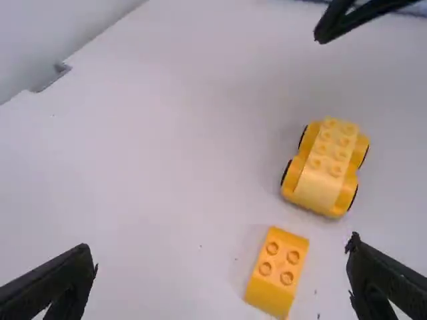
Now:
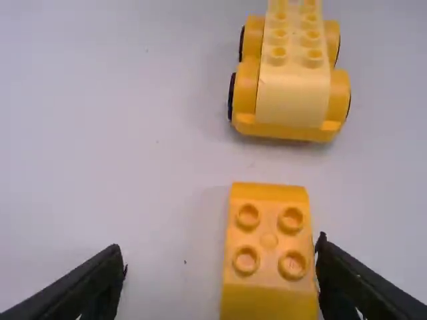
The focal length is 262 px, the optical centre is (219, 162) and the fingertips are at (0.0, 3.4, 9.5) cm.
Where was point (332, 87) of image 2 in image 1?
[343, 189]
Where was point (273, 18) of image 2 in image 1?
[323, 135]
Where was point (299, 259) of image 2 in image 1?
[291, 276]
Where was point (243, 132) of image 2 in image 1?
[286, 198]
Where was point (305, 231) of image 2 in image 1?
[299, 264]
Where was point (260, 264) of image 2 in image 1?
[272, 272]
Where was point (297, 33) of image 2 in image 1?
[333, 150]
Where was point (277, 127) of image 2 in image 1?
[305, 201]
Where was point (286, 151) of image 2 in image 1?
[309, 216]
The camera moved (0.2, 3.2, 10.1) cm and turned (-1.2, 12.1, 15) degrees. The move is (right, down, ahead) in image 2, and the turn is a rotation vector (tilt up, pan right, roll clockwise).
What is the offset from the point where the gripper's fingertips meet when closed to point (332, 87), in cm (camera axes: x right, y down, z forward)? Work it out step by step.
In image 1: (343, 189)
Lens distortion: small
With the camera's turn undone = (343, 189) rotated by (1.2, -12.1, -15) degrees = (283, 158)
Shift in y = 158 - 87 = 71 px
Pixels from centre = 158 - 162 = -4 px
Depth = (focal length * move down - pixels from centre * move ahead) / shift = (262 * 3.2 - (-4) * 10.1) / 71 = (838.4 - (-40.4)) / 71 = 878.8 / 71 = 12.4 cm
Right of the camera = (x - centre x) * depth / focal length = (332 - 219) * 12.4 / 262 = 5.3 cm
Down from the camera = (y - centre y) * depth / focal length = (87 - 162) * 12.4 / 262 = -3.5 cm
Offset = (right, down, depth) - fingertips = (5.3, -3.5, 12.4) - (0.0, 3.4, 9.5) = (5.3, -6.9, 2.9) cm
Would the fingertips close on that exact spot? no
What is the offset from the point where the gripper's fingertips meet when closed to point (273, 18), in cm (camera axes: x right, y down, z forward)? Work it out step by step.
In image 1: (323, 135)
Lens distortion: small
With the camera's turn undone = (323, 135) rotated by (1.2, -12.1, -15) degrees = (253, 113)
Shift in y = 113 - 18 = 95 px
Pixels from centre = 113 - 162 = -49 px
Depth = (focal length * move down - pixels from centre * move ahead) / shift = (262 * 3.2 - (-49) * 10.1) / 95 = (838.4 - (-494.9)) / 95 = 1333.3 / 95 = 14.0 cm
Right of the camera ≈ 3.0 cm
Down from the camera ≈ -7.8 cm
Offset = (right, down, depth) - fingertips = (3.0, -7.8, 14.0) - (0.0, 3.4, 9.5) = (3.0, -11.2, 4.5) cm
Would the fingertips close on that exact spot? no
